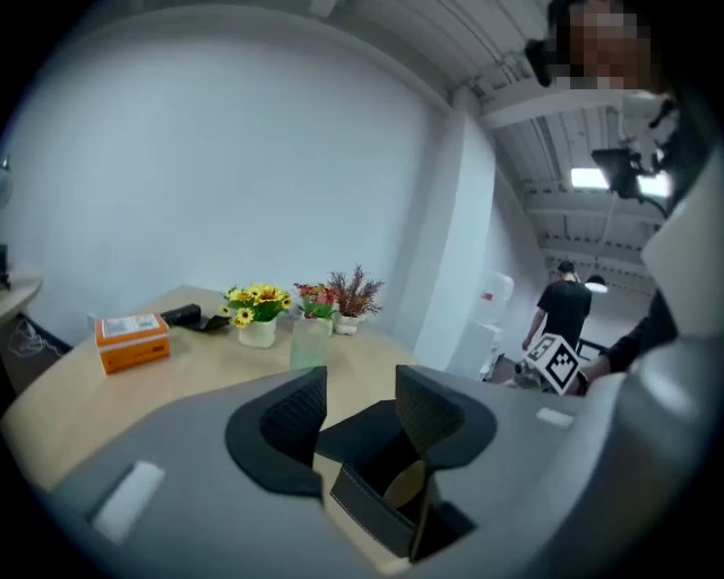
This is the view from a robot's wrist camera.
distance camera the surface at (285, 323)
621 millimeters.
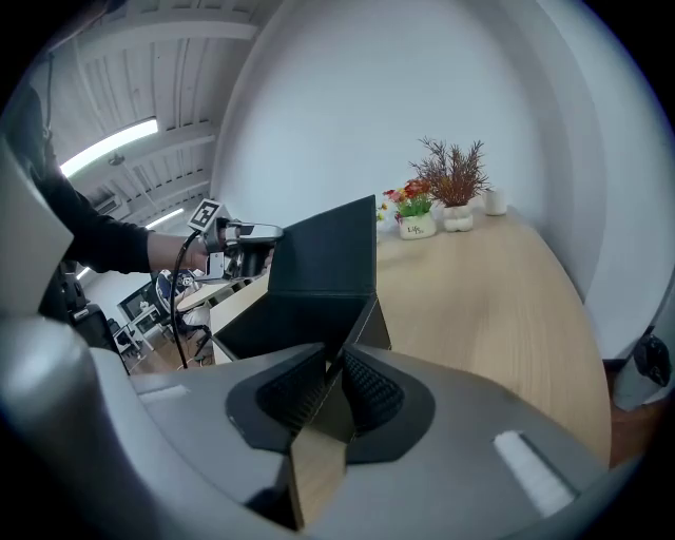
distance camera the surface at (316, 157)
1039 millimeters.
